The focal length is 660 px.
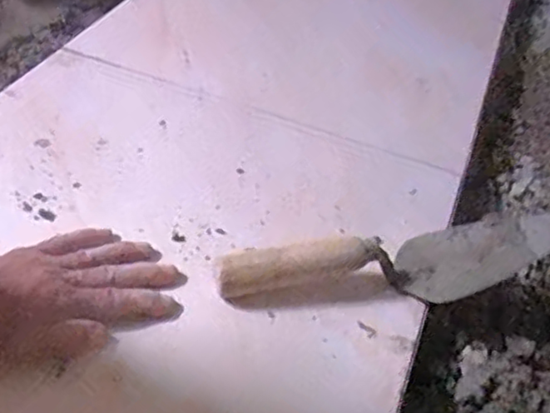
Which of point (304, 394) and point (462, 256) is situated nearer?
point (304, 394)

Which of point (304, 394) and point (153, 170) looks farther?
point (153, 170)

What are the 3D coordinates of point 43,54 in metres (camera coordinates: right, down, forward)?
(-0.311, -0.204, 0.870)

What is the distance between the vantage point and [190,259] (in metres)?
0.572

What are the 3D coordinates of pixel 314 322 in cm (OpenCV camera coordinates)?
(3.2, 9.5, 53.7)

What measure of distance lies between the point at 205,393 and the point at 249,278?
96mm

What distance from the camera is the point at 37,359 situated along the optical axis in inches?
18.10

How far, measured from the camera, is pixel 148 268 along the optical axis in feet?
1.771

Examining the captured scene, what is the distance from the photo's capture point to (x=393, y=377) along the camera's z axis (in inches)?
19.95

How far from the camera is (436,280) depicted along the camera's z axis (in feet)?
1.859

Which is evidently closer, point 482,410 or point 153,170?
point 482,410

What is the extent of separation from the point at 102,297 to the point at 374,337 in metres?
0.219

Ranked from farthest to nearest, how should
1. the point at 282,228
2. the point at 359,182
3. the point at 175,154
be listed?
the point at 359,182 > the point at 175,154 > the point at 282,228

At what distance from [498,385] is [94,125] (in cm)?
46.9

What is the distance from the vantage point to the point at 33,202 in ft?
1.975

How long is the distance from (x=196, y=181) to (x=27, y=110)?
0.709ft

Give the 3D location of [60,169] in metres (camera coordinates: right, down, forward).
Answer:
(-0.213, -0.037, 0.643)

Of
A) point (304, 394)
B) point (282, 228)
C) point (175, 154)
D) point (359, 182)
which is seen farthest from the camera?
point (359, 182)

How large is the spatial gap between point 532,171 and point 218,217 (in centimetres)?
42.6

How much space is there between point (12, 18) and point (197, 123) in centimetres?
40.0

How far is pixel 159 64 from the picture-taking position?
2.703ft

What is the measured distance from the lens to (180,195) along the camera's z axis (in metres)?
0.641

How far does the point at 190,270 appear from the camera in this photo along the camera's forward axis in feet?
1.837
